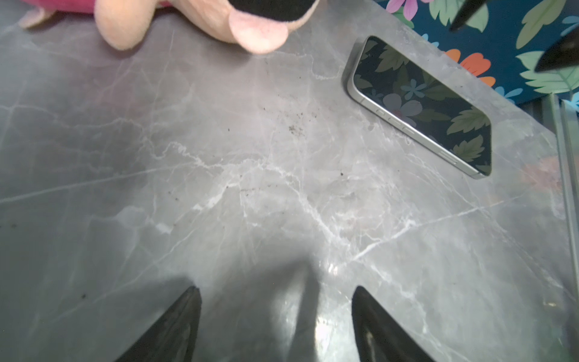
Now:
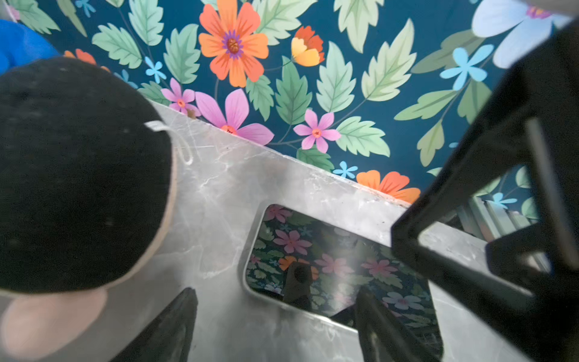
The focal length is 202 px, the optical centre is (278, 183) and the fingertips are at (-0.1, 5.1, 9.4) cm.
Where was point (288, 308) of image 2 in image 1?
[382, 114]
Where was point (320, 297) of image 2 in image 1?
[406, 116]
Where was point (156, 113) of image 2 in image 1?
out of view
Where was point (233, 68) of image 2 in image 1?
out of view
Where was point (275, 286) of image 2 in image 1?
[375, 95]
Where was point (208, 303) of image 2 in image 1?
[321, 95]
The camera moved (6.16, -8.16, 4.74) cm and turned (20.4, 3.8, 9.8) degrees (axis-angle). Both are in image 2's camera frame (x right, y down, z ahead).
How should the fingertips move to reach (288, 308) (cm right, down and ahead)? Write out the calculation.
Match in image 1: (382, 114)
Lens distortion: small, but non-square pixels can throw off triangulation
Depth by eye ≈ 13.7 cm
Right of the camera ≈ 0.7 cm
Down from the camera ≈ 8.0 cm
From the fingertips = (right, down, depth) − fingertips = (0.7, 8.0, 13.7) − (-0.1, 5.1, 9.4) = (0.8, 2.9, 4.3) cm
Between the fingers? no
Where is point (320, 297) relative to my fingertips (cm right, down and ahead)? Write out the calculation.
Match in image 1: (406, 116)
Lens distortion: small, but non-square pixels can throw off triangulation
Depth by eye ≈ 13.8 cm
Right of the camera ≈ 2.9 cm
Down from the camera ≈ 7.3 cm
From the fingertips = (right, down, depth) − fingertips = (2.9, 7.3, 13.8) − (-0.1, 5.1, 9.4) = (3.0, 2.2, 4.4) cm
Between the fingers? no
